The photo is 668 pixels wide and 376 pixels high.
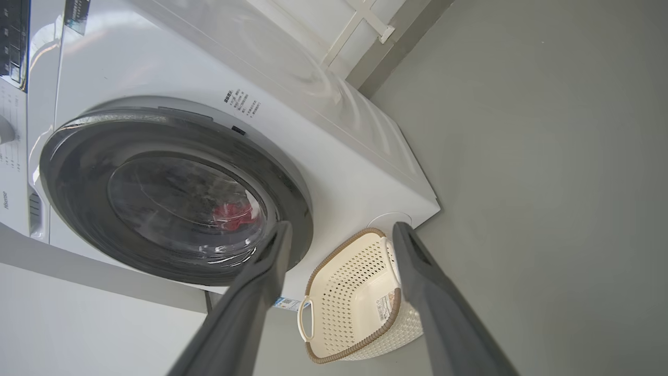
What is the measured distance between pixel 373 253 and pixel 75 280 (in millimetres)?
1554

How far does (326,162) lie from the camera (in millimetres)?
454

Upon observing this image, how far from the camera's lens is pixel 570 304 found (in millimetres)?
343

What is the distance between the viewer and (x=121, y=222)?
497mm

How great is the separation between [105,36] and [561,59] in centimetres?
77.2

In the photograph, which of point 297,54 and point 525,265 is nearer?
point 525,265

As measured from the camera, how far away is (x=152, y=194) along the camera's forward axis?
0.541 m

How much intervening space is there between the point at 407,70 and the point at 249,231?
796 mm

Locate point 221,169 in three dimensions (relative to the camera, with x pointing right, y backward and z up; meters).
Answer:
(-0.174, -0.404, 0.028)

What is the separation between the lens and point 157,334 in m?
1.374

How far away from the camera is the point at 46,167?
1.183 feet

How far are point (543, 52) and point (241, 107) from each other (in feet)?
2.099

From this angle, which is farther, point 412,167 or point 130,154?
point 412,167

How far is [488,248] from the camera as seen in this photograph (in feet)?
1.537

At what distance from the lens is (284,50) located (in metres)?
0.539

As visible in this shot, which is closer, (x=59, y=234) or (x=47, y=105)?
(x=47, y=105)

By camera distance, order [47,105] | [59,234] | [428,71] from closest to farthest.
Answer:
[47,105] < [59,234] < [428,71]

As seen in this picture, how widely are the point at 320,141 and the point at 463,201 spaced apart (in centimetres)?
34.7

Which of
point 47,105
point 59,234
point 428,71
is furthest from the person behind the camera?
point 428,71

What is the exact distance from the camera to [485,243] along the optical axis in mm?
477

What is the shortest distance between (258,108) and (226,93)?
46mm

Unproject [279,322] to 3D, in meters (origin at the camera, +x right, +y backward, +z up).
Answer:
(-0.195, -0.960, -0.506)

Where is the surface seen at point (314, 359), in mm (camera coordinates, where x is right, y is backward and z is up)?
(-33, -519, -350)
